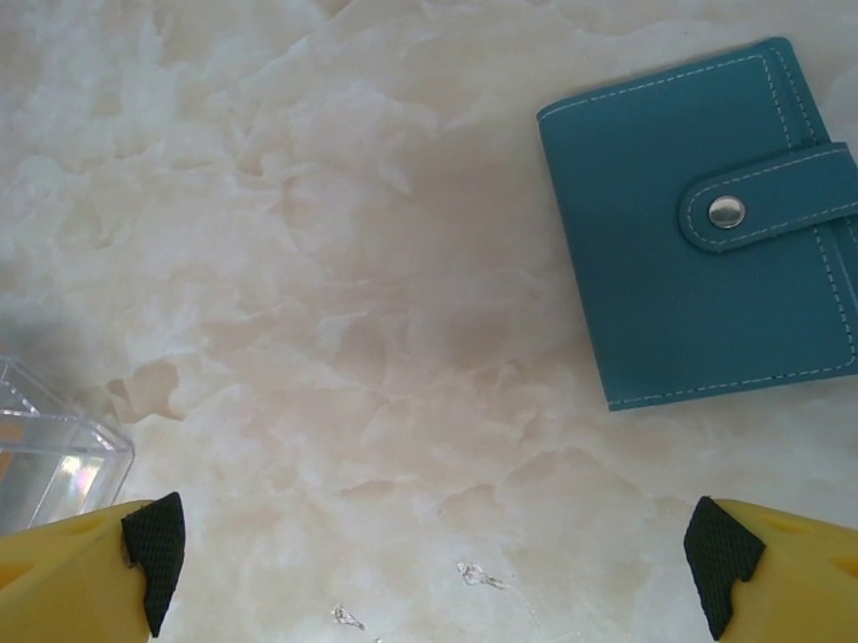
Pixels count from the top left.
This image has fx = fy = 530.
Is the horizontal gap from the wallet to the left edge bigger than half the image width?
yes
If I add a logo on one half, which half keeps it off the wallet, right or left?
left
